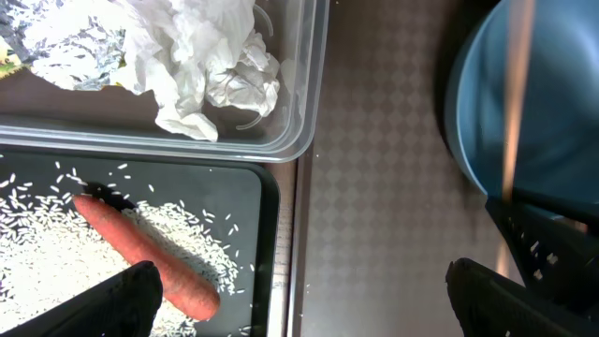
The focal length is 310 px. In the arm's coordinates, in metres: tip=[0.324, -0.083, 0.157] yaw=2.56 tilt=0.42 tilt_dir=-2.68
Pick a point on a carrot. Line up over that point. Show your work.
Carrot: pixel (190, 291)
Where the gripper would land: (256, 190)
Offset right in the picture ~ -0.051 m
Offset up in the picture ~ -0.071 m
Picture right, in the arm's axes = (cos(yaw), sin(yaw)) = (cos(2.56), sin(2.56)) = (-0.836, 0.549)
Picture up, in the arm's axes = (-sin(yaw), cos(yaw)) = (-0.549, -0.836)
Move = offset right * picture right + offset up * picture up = -0.051 * (-0.836, 0.549) + (-0.071) * (-0.549, -0.836) = (0.082, 0.031) m
Goal = tip + move = (0.324, -0.083) + (0.082, 0.031) = (0.406, -0.052) m
Distance to move = sqrt(0.082**2 + 0.031**2) = 0.088 m
Lined up before the move (within 0.02 m)? 0.088 >= 0.02, so no
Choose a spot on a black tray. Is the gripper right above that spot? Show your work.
Black tray: pixel (227, 187)
Where the gripper would land: (256, 190)
Offset right in the picture ~ -0.023 m
Offset up in the picture ~ 0.003 m
Picture right, in the arm's axes = (cos(yaw), sin(yaw)) = (cos(2.56), sin(2.56)) = (-0.836, 0.549)
Picture up, in the arm's axes = (-sin(yaw), cos(yaw)) = (-0.549, -0.836)
Move = offset right * picture right + offset up * picture up = -0.023 * (-0.836, 0.549) + 0.003 * (-0.549, -0.836) = (0.018, -0.015) m
Goal = tip + move = (0.324, -0.083) + (0.018, -0.015) = (0.342, -0.098) m
Distance to move = sqrt(0.018**2 + (-0.015)**2) = 0.023 m
Lined up (within 0.02 m)? 0.023 >= 0.02, so no
